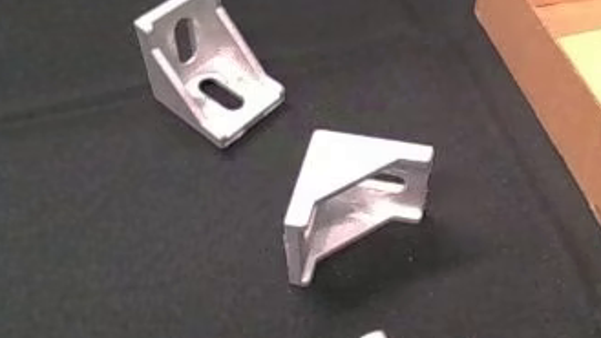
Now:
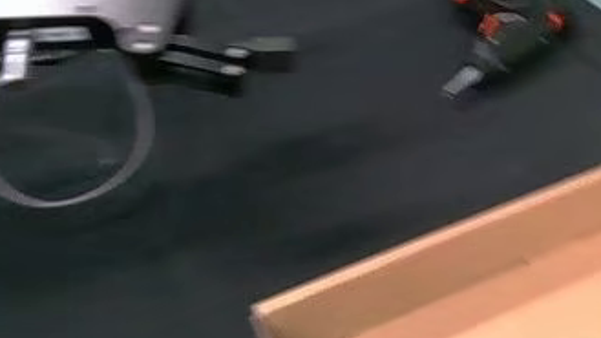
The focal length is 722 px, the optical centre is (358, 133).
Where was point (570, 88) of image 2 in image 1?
out of view
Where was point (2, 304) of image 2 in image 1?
out of view
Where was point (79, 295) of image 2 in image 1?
out of view
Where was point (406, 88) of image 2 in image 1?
out of view
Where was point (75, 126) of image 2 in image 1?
out of view
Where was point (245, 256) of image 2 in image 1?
out of view
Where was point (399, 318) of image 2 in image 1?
out of view
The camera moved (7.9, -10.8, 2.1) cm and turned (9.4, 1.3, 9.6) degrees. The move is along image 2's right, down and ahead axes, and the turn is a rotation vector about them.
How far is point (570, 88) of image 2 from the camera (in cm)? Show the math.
Match in image 1: out of view, so can't triangulate
Depth by eye ≈ 45.4 cm
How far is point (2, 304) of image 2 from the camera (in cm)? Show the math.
Match in image 1: out of view, so can't triangulate
Depth by eye ≈ 34.5 cm
